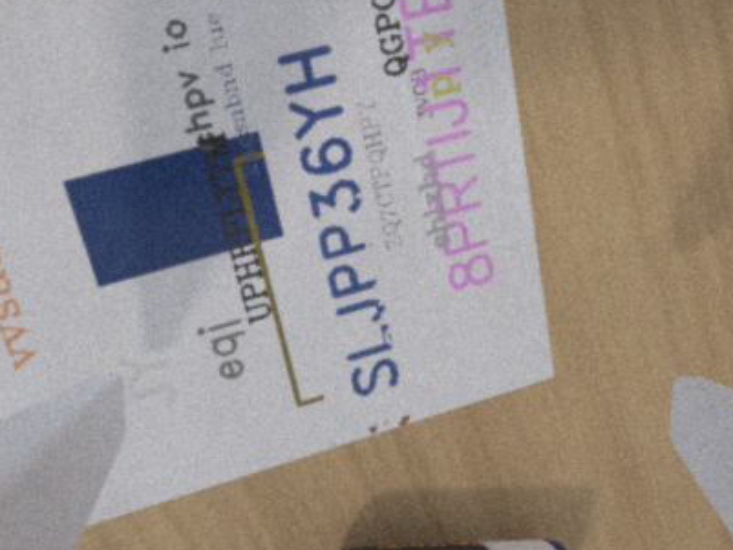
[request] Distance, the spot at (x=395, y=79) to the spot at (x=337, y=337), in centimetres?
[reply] 5.4 cm
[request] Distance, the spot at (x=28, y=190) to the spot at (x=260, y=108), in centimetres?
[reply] 4.4 cm
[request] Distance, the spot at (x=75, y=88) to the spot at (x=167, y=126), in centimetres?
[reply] 1.7 cm
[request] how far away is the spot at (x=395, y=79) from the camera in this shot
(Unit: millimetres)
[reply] 159 mm
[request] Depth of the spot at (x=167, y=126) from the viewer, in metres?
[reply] 0.151 m
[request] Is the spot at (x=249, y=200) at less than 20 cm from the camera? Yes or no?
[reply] Yes
